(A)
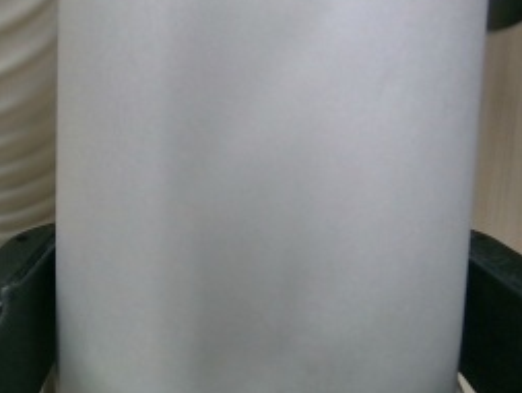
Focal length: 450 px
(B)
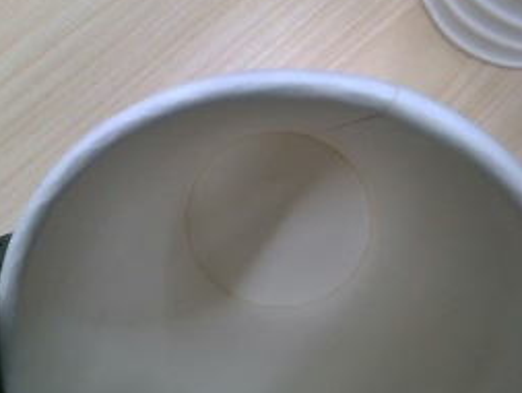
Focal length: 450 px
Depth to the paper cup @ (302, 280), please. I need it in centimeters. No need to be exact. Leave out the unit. 14
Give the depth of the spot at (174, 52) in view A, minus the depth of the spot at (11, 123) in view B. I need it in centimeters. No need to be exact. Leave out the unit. -13
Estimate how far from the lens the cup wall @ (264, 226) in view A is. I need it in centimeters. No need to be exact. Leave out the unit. 6
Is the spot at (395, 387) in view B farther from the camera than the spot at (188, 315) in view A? yes
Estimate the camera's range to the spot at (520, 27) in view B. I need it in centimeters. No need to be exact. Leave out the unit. 18
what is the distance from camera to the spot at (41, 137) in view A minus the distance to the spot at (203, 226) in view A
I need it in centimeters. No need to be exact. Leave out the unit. 8
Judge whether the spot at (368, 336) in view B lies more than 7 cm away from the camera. yes
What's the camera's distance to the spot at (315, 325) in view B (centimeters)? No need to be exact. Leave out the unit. 12
